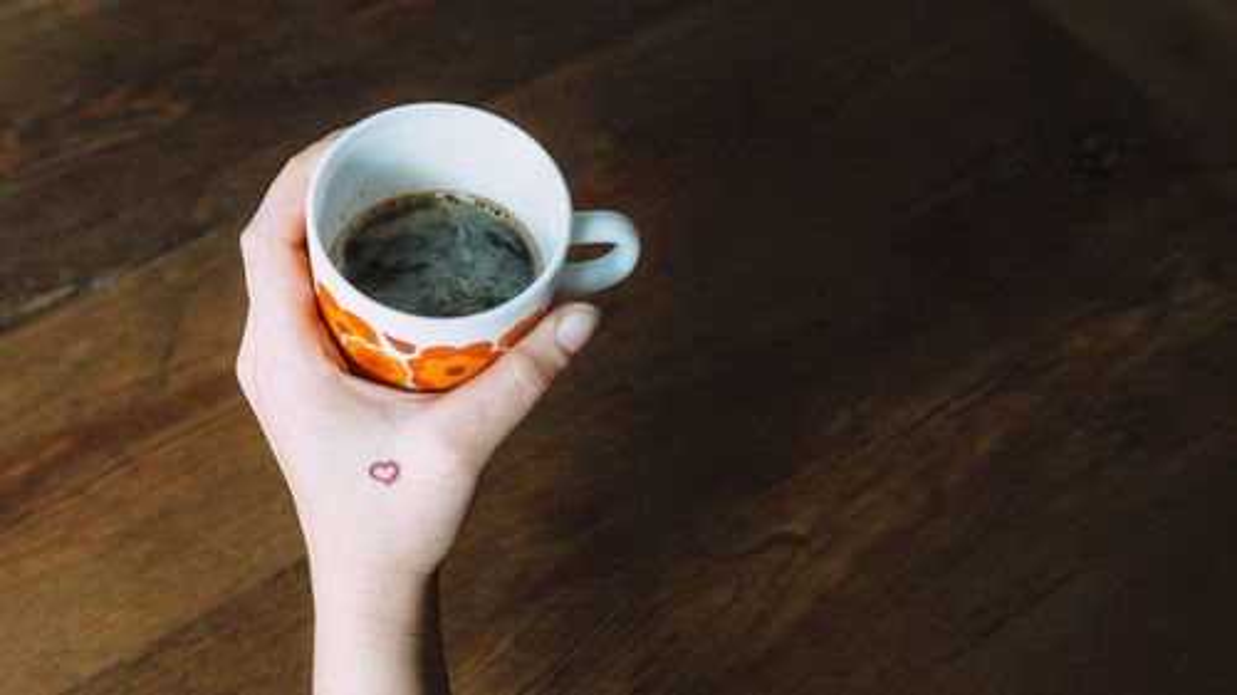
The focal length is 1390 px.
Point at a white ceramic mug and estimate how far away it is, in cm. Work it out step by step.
Pixel: (466, 171)
Edges: (310, 255), (627, 218)
Span in pixels = sqrt((627 - 310)^2 + (255 - 218)^2) = 319 px
True span: about 10.2 cm
Distance from the camera = focal length * true span / span in pixels = 1390 * 10.2 / 319 = 44.4 cm
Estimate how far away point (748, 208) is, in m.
0.608
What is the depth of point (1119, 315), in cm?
60.4
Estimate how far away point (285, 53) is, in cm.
61.6
